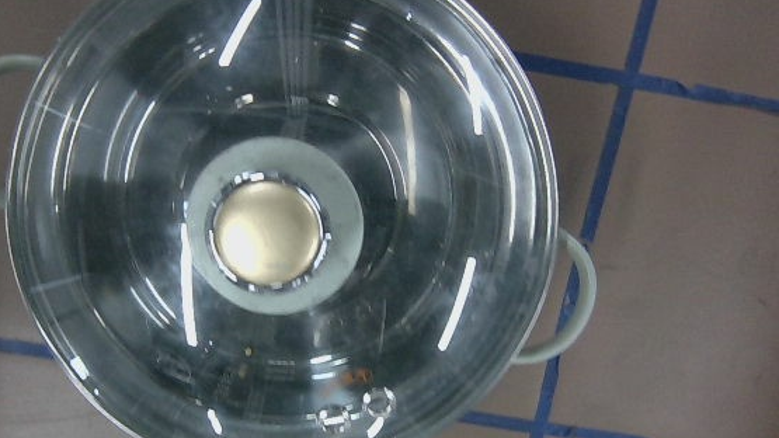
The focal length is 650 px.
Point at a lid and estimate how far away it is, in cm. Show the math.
Pixel: (428, 180)
Edge pixels: (44, 336), (522, 70)
Size in pixels = √((522 − 44)² + (336 − 70)²) = 547 px
Physical size ≈ 24.1 cm
Distance from the camera = focal length × physical size / size in pixels = 650 × 24.1 / 547 = 28.6 cm
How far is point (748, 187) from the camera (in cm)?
41.6
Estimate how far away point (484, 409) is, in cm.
44.5
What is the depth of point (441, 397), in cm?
31.0
